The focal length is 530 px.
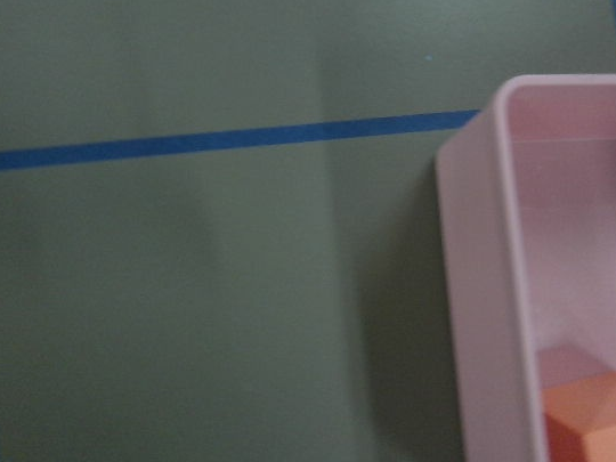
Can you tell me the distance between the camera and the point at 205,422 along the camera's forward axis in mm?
297

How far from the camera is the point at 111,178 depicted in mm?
292

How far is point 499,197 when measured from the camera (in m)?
0.22

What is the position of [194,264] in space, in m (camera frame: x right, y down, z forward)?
(-0.063, 0.018, 0.296)

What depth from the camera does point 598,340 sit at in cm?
31.7

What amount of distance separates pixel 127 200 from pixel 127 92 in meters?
0.06

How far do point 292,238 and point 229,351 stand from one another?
0.07 metres

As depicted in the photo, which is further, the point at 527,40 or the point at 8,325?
the point at 527,40

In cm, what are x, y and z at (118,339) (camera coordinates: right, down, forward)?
(-10.3, 5.9, 29.3)

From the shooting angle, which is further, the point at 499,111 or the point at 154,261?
the point at 154,261

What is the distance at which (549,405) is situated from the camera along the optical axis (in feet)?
0.94

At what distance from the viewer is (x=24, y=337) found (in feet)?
0.95

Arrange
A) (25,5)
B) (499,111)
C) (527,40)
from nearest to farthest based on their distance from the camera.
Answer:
(499,111)
(25,5)
(527,40)

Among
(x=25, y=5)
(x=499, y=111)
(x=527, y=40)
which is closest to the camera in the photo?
(x=499, y=111)

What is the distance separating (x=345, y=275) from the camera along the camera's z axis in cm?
30.2

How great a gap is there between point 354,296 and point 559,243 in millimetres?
128

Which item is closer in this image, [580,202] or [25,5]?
[25,5]

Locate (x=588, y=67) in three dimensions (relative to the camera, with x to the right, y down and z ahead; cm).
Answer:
(17.1, -10.0, 31.7)

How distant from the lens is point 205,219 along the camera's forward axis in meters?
0.30

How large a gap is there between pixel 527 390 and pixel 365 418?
112 millimetres

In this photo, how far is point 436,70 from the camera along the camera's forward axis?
308 mm

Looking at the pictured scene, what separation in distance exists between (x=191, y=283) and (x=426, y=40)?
0.20 metres

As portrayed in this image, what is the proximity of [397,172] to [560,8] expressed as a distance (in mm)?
145
